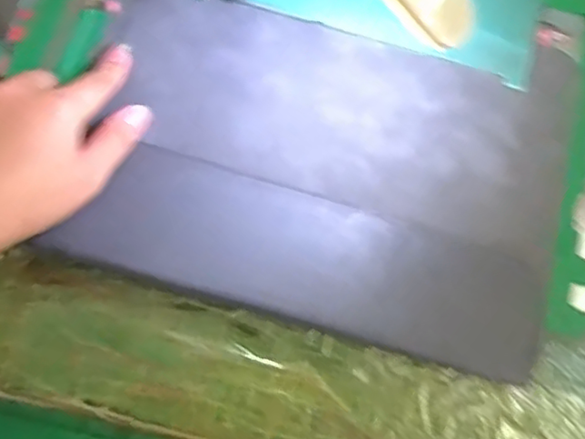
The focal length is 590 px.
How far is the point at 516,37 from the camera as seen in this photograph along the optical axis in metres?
0.429

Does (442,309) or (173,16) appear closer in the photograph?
(442,309)

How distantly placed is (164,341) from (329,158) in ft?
0.535

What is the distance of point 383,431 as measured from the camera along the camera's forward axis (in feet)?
1.301

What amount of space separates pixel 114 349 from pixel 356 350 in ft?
0.510

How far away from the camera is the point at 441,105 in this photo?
42.8cm

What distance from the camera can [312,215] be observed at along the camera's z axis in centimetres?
40.1

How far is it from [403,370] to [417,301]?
46 millimetres

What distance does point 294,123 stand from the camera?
0.425 metres

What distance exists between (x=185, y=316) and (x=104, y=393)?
6.7cm

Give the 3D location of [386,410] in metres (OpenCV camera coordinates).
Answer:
(0.064, 0.122, 0.398)

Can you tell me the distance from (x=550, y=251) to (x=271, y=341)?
203 millimetres

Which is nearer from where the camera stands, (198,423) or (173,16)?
(198,423)

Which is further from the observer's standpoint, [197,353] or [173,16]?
[173,16]

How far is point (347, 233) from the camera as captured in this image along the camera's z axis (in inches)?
15.75

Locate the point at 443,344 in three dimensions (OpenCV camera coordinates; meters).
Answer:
(0.104, 0.082, 0.403)

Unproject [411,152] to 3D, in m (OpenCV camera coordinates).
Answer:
(0.089, -0.050, 0.423)

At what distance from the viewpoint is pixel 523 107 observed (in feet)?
1.388

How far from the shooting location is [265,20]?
1.458 ft

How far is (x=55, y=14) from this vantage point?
0.446 metres

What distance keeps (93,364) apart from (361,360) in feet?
0.562
